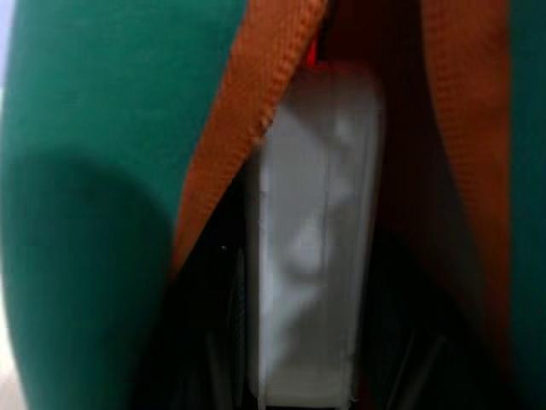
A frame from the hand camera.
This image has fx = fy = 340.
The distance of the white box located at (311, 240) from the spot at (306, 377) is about 3 cm.
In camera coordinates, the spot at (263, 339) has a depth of 7 cm.
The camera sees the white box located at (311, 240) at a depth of 7 cm.
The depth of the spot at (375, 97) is 6 cm.
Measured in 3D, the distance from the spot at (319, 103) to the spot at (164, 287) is 4 cm.
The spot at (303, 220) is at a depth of 7 cm.
